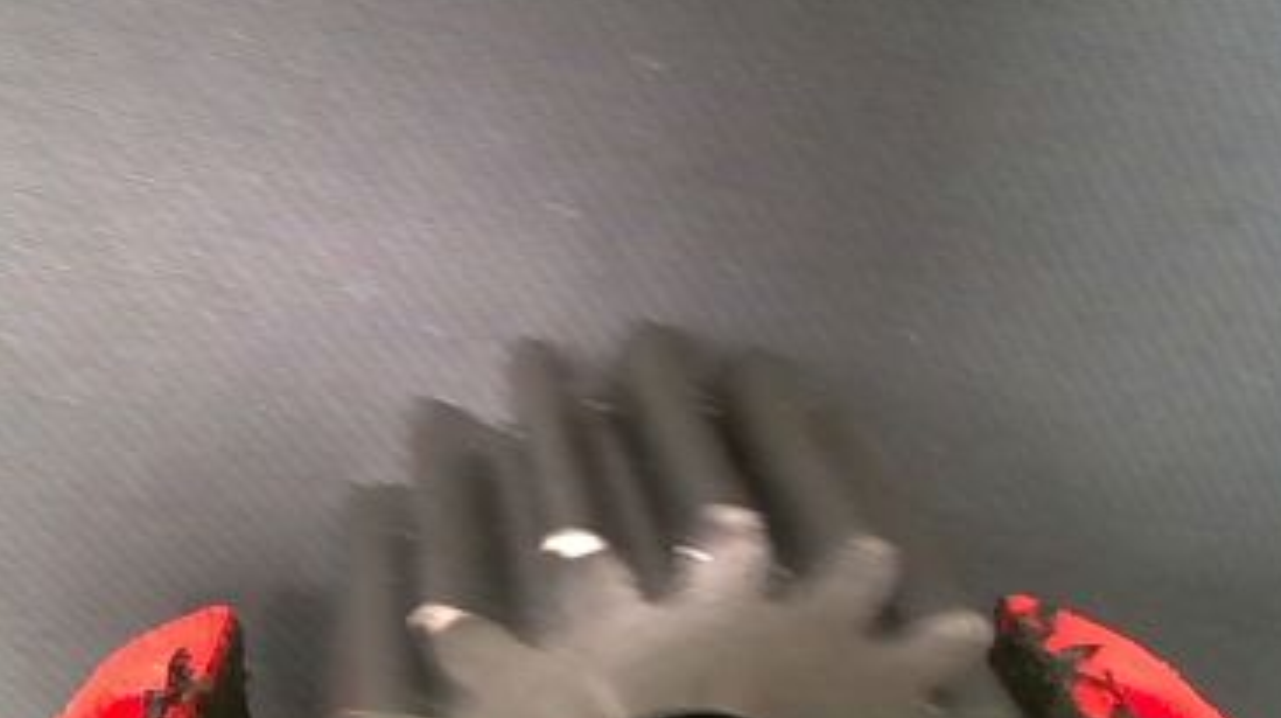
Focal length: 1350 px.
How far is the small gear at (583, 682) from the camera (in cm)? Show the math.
Physical size: about 4.0 cm
Opposite edges: (341, 682), (988, 682)
Size in the image = 988 - 341 = 647 px
Depth = focal length * physical size / size in the image = 1350 * 4.0 / 647 = 8.3 cm
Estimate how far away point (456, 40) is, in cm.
8.9
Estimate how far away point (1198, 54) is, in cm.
9.5
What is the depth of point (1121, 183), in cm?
9.8
